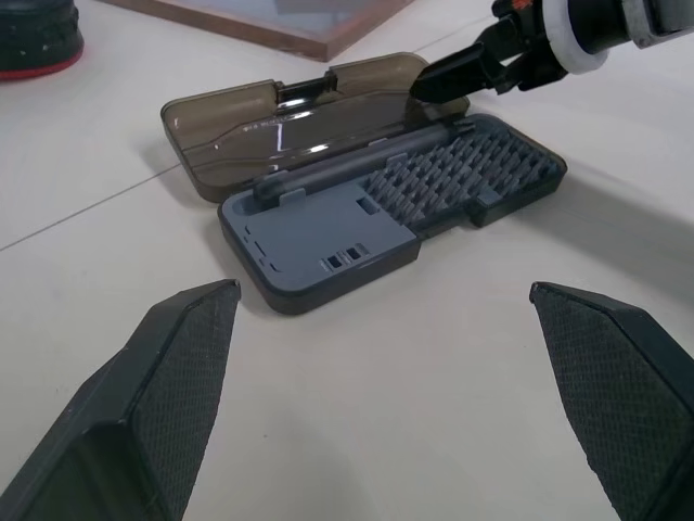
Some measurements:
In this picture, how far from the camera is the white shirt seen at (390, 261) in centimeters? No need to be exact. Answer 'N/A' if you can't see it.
N/A
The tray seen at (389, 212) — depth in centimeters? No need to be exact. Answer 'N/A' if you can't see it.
23
